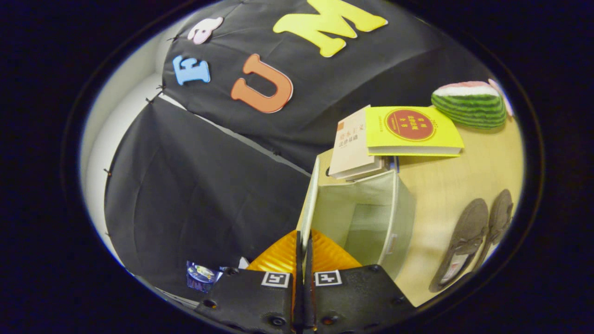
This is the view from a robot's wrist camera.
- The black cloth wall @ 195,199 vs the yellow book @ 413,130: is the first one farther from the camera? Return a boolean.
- True
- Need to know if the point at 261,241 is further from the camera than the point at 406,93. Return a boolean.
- True
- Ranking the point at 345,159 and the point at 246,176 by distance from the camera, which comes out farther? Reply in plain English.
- Of the point at 345,159 and the point at 246,176, the camera is farther from the point at 246,176.
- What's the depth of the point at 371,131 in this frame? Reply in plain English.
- Seen from the camera, the point at 371,131 lies at a depth of 33.9 cm.
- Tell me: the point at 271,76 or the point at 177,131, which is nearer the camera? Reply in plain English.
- Of the point at 177,131 and the point at 271,76, the one nearer the lens is the point at 271,76.
